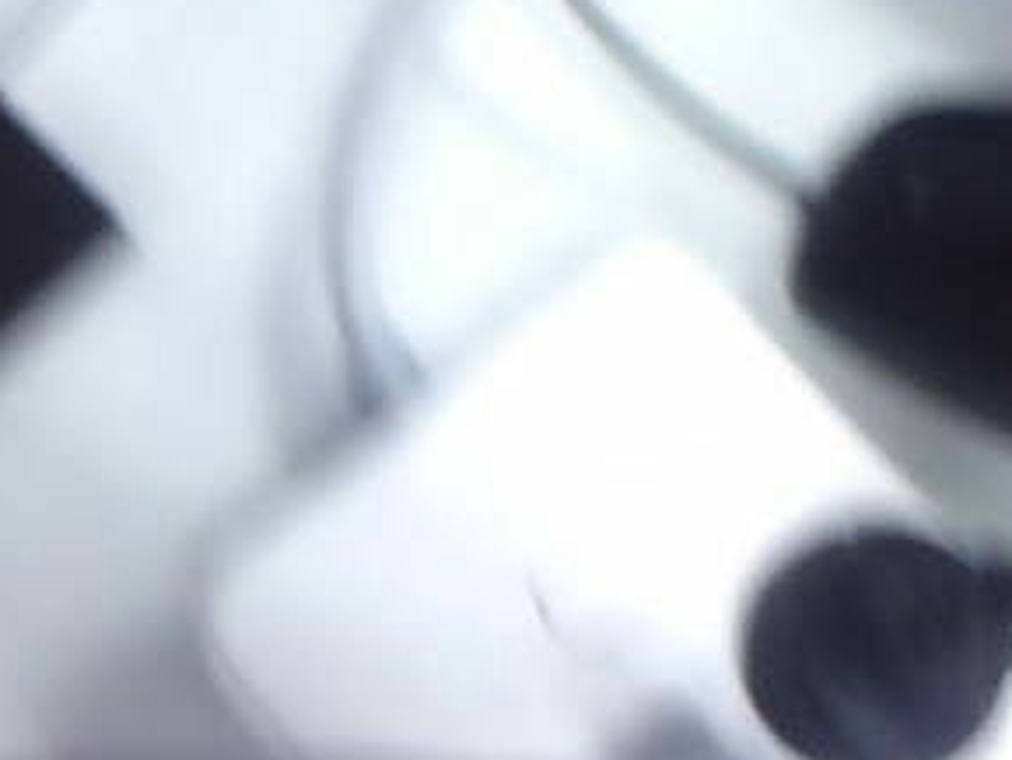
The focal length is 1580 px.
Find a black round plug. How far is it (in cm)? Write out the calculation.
Pixel: (880, 635)
Endpoints: (753, 604), (993, 700)
Size in pixels = sqrt((993 - 753)^2 + (700 - 604)^2) = 258 px
Actual size: about 3.4 cm
Depth = focal length * actual size / size in pixels = 1580 * 3.4 / 258 = 20.8 cm
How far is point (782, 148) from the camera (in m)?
0.291
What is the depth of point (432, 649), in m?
0.215
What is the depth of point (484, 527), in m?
0.222
